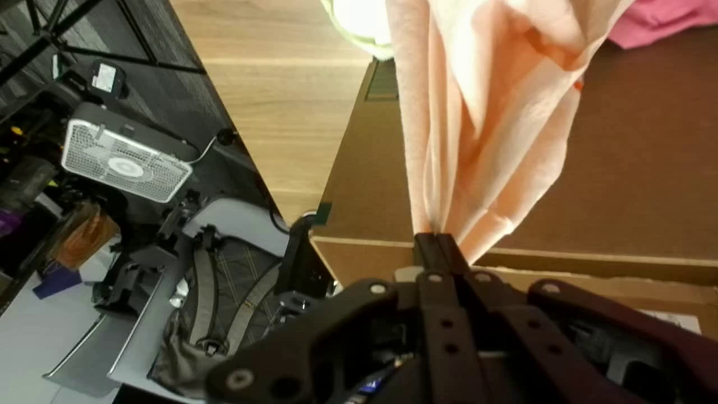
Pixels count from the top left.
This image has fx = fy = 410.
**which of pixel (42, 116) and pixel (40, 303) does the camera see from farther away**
pixel (40, 303)

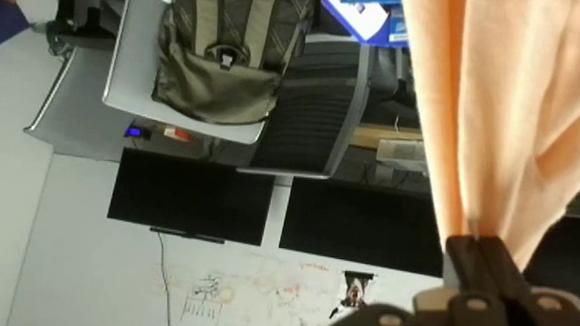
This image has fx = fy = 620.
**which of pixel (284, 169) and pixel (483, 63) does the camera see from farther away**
pixel (284, 169)

